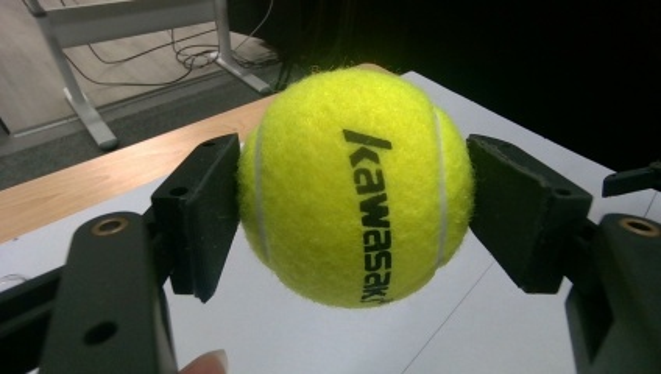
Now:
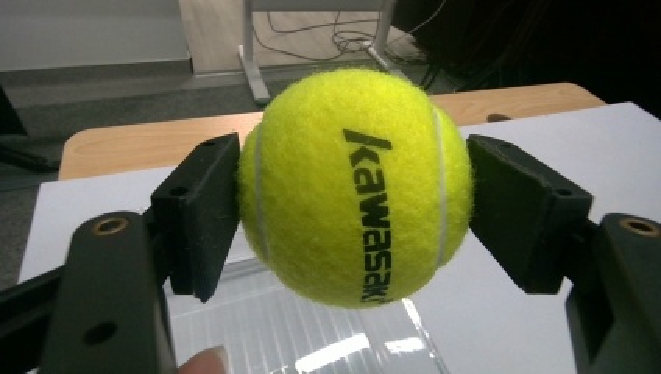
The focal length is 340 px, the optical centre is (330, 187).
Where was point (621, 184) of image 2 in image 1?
hidden
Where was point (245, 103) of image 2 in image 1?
[88, 152]
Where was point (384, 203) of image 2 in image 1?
moved
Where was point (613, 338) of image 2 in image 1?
on the gripper
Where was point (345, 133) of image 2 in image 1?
moved
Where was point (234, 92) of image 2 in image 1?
[71, 143]
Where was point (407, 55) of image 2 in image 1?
[258, 57]
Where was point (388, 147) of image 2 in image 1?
moved
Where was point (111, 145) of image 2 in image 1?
out of view
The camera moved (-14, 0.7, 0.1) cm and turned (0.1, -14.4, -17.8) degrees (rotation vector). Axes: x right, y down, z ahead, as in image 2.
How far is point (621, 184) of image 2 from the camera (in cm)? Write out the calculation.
Match in image 1: hidden, so can't triangulate
Depth ≈ 40.2 cm
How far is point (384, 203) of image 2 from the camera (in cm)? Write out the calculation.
Match in image 1: it moved, so can't triangulate
Depth ≈ 6.4 cm
